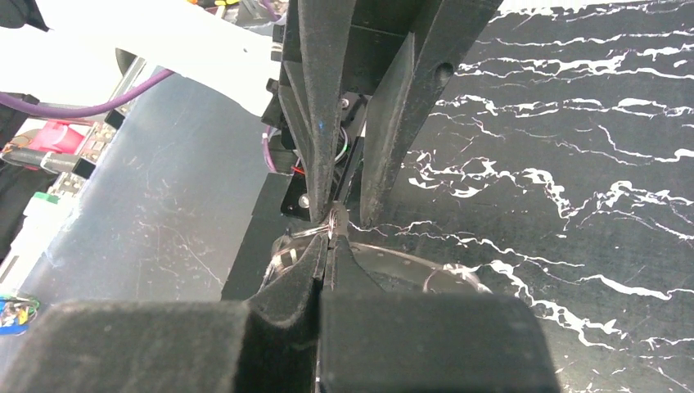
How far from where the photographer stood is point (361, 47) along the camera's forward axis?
166 mm

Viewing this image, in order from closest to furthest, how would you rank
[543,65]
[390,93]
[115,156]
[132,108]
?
[390,93] < [543,65] < [115,156] < [132,108]

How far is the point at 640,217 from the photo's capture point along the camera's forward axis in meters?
0.323

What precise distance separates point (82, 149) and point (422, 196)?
66.1 cm

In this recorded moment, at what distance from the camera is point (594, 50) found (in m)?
0.407

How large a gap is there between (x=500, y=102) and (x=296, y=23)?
1.115ft

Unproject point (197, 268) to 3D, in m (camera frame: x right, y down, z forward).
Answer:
(-0.198, 0.091, 0.466)

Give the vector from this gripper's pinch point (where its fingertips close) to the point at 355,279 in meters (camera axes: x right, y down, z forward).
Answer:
(0.010, 0.003, -0.057)

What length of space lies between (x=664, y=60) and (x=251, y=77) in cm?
43.2

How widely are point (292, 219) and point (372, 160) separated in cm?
29.3

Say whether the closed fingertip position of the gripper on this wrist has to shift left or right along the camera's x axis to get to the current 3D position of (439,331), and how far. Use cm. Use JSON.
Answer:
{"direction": "right", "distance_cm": 1.6}

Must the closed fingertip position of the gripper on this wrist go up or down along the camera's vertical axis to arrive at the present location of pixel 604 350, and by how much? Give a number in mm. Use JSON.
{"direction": "down", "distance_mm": 108}

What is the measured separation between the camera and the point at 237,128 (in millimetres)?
555

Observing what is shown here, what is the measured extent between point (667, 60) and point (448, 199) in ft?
0.897

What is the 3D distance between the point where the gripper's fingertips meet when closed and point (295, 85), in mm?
78

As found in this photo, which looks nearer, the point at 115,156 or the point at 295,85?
the point at 295,85

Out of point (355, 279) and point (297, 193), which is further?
point (297, 193)

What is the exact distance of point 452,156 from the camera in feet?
1.348

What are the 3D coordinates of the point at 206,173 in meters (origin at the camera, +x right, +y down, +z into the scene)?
(-0.213, -0.041, 0.536)

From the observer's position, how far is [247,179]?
502 millimetres

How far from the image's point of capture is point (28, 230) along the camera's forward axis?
2.008ft

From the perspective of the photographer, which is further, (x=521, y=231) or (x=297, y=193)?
(x=297, y=193)

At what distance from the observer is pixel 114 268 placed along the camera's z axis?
518 millimetres

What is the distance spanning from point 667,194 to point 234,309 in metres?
0.419

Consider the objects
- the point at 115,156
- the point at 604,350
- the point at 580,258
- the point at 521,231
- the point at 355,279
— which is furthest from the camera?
the point at 115,156

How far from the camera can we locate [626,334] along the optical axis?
291 millimetres

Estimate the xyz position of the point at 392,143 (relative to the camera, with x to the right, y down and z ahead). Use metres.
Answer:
(0.020, -0.025, 0.155)
